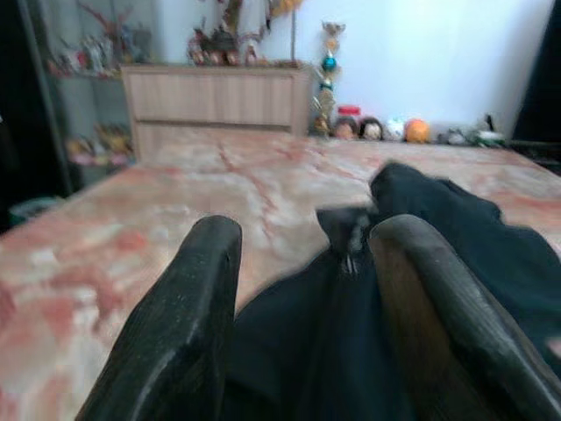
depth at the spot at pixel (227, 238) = 8.4 cm
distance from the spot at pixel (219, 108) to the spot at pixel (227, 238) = 104.6 cm
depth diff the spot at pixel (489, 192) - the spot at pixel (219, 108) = -48.2 cm
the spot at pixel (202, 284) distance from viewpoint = 6.6 cm
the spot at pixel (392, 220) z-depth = 9.9 cm
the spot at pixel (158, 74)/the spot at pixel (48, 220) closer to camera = the spot at pixel (48, 220)
